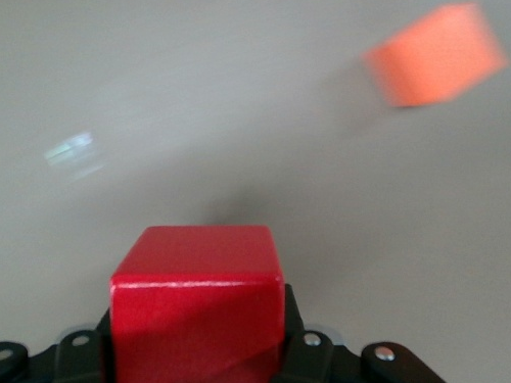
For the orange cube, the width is 54mm.
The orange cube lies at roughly 258mm from the camera.
